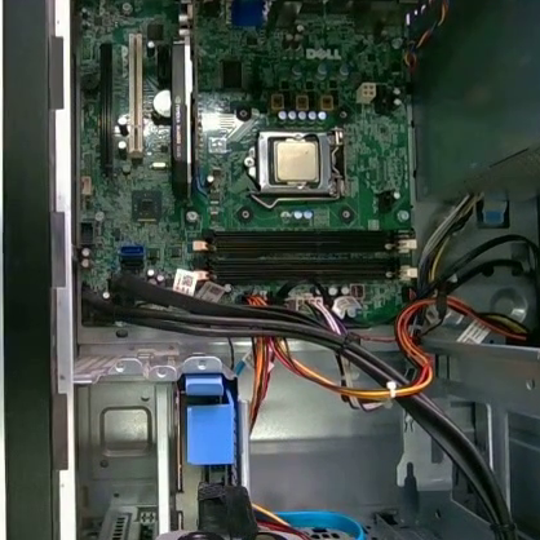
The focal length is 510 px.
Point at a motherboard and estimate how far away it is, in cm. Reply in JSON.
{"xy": [244, 127], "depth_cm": 37.5}
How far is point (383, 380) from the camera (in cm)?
30.0
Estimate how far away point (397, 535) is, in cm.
34.8
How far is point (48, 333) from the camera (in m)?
0.208
